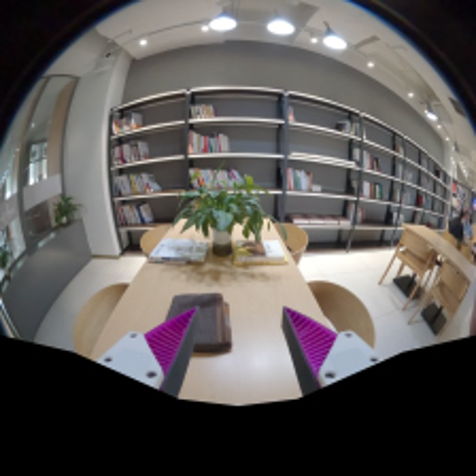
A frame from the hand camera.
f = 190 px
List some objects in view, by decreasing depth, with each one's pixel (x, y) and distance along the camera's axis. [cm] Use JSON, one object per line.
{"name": "black metal bookshelf", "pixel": [358, 158], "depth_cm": 189.0}
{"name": "wooden chair", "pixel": [296, 241], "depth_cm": 117.3}
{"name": "wooden chair", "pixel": [154, 236], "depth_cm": 116.3}
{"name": "book", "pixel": [171, 249], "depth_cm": 81.8}
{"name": "book", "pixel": [245, 251], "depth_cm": 79.7}
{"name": "green potted plant", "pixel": [215, 211], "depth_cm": 64.1}
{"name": "wooden chair", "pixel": [343, 309], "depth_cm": 59.2}
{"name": "dark brown folded cloth", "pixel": [213, 334], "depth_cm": 41.5}

